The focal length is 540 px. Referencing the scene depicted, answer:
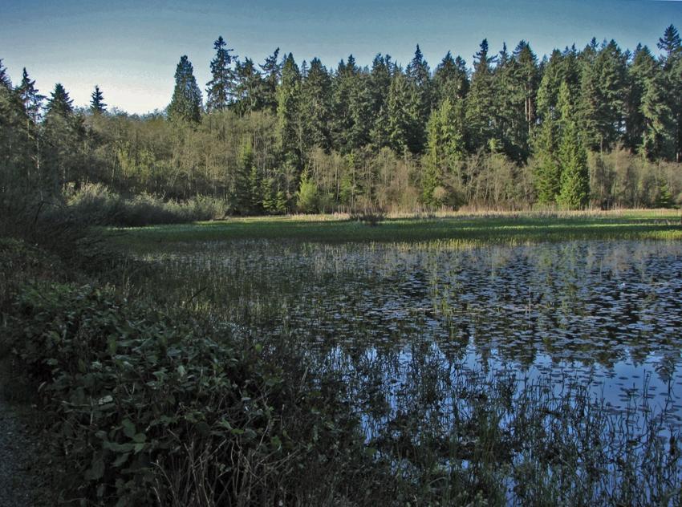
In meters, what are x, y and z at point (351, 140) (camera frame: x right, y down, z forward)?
(1.45, -15.12, 73.00)

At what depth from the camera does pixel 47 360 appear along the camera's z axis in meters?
4.83

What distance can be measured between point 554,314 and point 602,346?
218 cm

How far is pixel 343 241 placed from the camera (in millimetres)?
26500

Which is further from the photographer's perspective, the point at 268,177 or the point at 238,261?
the point at 268,177

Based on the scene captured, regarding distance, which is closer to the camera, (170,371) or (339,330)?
(170,371)

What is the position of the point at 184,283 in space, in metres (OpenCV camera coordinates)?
(-3.80, 0.73, 13.17)

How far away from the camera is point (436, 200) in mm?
61594

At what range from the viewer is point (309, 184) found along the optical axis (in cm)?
6291

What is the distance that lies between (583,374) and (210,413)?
4.93 meters

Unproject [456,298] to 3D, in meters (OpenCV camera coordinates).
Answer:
(2.52, 0.99, 11.84)

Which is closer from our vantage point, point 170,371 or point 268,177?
point 170,371

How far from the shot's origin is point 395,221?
1650 inches

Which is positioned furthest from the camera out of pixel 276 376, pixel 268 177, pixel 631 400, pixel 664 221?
pixel 268 177

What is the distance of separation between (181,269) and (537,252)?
44.0 feet

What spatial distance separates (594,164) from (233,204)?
138 ft

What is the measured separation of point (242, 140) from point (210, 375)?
2745 inches

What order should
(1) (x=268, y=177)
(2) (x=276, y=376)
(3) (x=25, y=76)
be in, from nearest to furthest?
(2) (x=276, y=376)
(3) (x=25, y=76)
(1) (x=268, y=177)

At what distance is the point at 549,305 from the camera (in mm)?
11023

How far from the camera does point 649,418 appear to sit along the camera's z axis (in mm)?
5359

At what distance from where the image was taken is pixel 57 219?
1530cm

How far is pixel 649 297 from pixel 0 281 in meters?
12.3

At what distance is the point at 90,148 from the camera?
58.1 metres
